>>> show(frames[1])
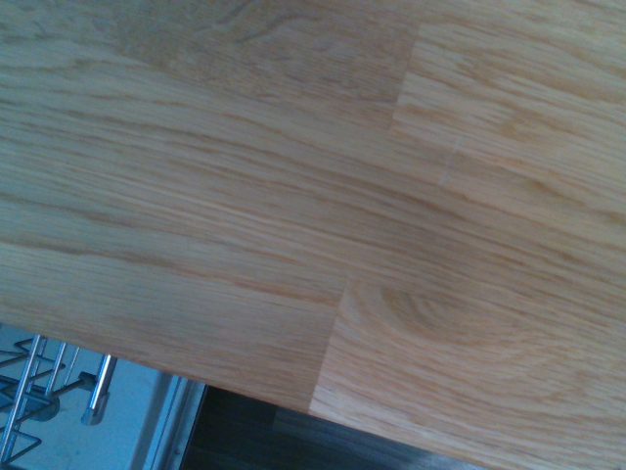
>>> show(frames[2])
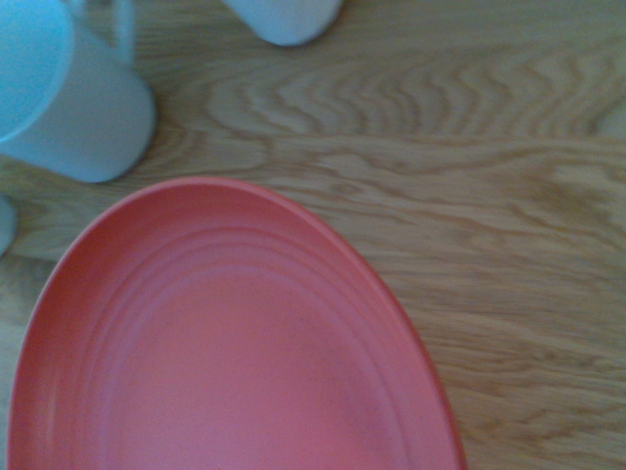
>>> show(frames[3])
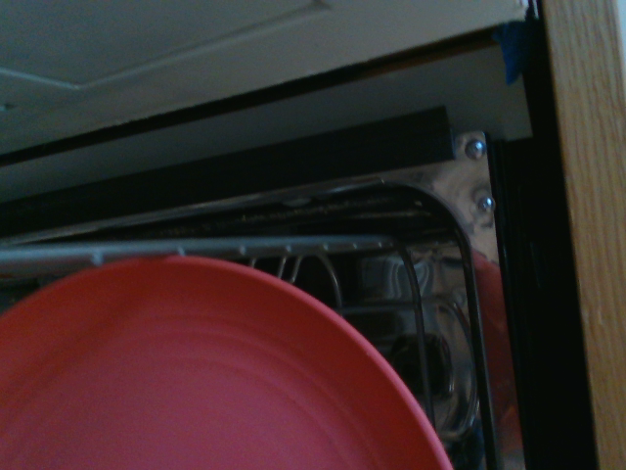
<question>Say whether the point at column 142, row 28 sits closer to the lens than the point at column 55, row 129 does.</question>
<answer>Yes</answer>
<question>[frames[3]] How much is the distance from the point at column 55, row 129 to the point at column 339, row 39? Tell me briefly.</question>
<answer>About 17.7 cm apart.</answer>
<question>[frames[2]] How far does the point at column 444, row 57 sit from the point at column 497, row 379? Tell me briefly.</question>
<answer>Around 17.1 cm, point to point.</answer>
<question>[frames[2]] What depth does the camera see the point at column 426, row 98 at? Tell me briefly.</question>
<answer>Looks like 32.3 cm.</answer>
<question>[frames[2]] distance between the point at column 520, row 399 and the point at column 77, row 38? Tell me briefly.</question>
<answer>The distance is about 28.9 cm.</answer>
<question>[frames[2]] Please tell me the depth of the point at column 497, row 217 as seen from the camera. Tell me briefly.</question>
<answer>Approximately 28.9 cm.</answer>
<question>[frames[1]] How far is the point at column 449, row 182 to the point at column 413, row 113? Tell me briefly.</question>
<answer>My estimate is 2.4 cm.</answer>
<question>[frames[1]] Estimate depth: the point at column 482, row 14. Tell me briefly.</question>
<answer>I'd say 18.2 cm.</answer>
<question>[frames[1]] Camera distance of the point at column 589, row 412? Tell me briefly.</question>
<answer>Roughly 18.7 cm from the viewpoint.</answer>
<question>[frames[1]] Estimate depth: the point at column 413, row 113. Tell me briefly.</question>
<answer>18.2 cm, roughly.</answer>
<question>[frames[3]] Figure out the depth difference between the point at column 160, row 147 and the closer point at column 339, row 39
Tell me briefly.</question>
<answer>Estimated 12.2 cm.</answer>
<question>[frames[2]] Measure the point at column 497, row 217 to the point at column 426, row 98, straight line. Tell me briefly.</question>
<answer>7.9 cm or so.</answer>
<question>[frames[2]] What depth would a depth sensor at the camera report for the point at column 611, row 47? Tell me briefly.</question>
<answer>Maybe 29.1 cm.</answer>
